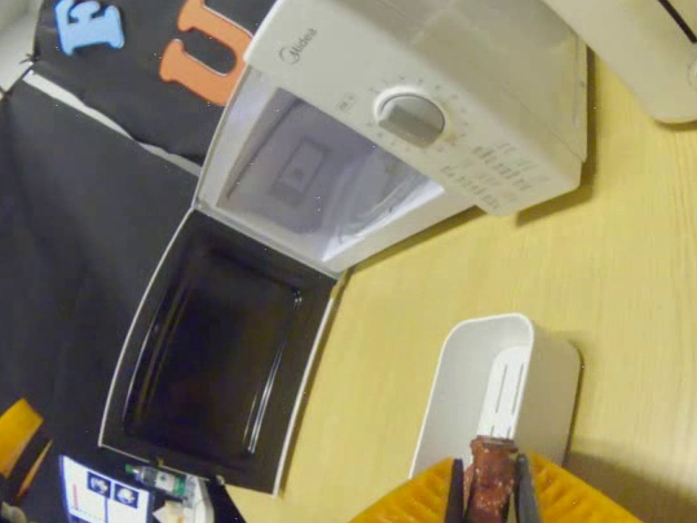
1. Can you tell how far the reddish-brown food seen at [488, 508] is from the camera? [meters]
0.096 meters
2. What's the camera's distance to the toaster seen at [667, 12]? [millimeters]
130 millimeters
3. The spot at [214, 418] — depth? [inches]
18.5 inches
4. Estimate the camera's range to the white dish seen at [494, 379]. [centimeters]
21.7 centimeters
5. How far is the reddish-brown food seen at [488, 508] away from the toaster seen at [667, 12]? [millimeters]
273 millimeters
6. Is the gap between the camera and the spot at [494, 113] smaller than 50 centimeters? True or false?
true
